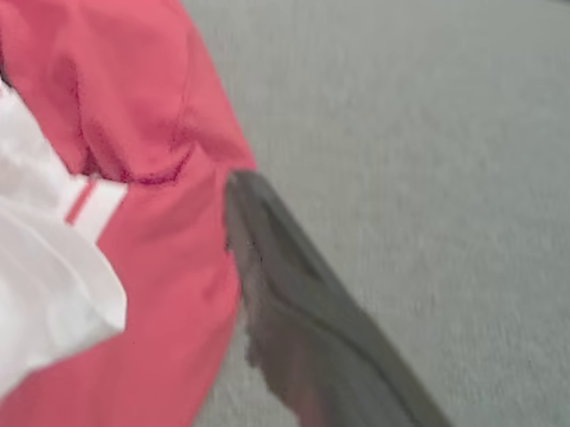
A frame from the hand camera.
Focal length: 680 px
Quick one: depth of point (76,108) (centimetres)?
The depth is 24cm.
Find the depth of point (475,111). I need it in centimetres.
Close to 38cm.
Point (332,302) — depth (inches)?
Close to 3in.
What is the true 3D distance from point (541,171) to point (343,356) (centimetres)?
Roughly 32cm.
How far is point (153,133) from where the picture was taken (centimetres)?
I'd estimate 26cm.
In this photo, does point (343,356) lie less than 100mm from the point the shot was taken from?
yes
